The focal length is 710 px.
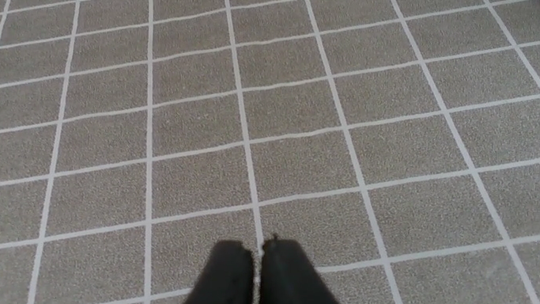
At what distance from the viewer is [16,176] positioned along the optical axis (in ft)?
1.094

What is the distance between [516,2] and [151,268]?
0.254m

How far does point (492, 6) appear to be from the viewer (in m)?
0.404

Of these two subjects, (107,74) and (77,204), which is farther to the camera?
(107,74)

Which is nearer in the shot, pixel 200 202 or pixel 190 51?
pixel 200 202

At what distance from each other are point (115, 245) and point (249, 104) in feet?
0.337

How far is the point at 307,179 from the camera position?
0.321 meters

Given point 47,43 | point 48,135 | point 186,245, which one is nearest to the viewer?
point 186,245

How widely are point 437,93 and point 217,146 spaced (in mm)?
113

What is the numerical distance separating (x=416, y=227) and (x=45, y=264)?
15.4 cm

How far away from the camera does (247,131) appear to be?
345 mm

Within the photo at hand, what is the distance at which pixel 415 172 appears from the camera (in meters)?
0.320

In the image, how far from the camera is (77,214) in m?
0.314

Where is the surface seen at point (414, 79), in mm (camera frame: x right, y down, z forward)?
(73, -37, 364)

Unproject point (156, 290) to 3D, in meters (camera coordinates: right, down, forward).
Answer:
(-0.045, 0.055, 0.284)

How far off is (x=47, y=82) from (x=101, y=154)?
0.070m

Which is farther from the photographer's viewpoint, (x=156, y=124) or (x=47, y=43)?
(x=47, y=43)

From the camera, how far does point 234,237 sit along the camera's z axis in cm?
30.1

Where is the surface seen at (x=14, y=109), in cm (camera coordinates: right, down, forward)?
(-13.4, -2.2, 36.8)

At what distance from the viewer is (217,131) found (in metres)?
0.348

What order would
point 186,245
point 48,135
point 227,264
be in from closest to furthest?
point 227,264
point 186,245
point 48,135

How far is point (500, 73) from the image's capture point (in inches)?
14.32

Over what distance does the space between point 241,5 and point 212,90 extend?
0.079m
